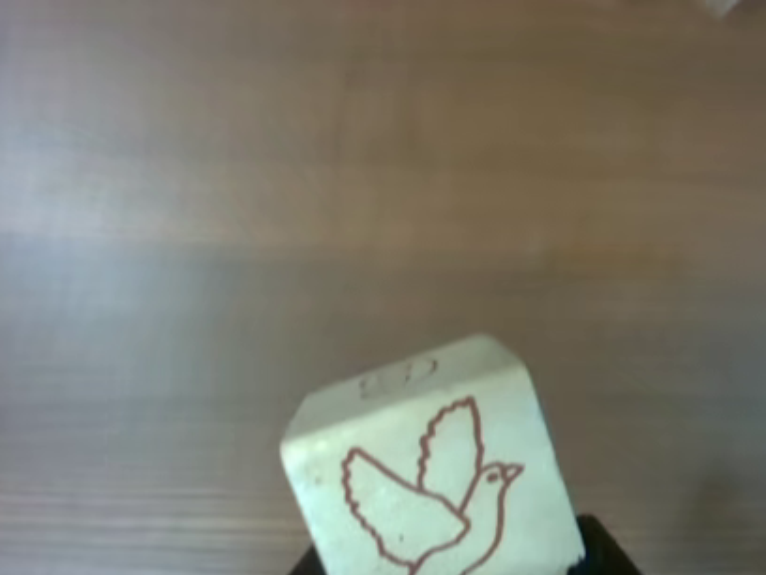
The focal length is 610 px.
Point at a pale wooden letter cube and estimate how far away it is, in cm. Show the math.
Position in the image: (417, 448)
Edges: (312, 536), (553, 451)
Size in pixels = √((553 - 312)² + (536 - 451)²) = 256 px
True size ≈ 3.0 cm
Distance from the camera = focal length · true size / size in pixels = 610 · 3.0 / 256 = 7.1 cm
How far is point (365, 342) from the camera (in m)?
0.315
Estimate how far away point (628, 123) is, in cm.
33.1
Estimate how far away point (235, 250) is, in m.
0.306
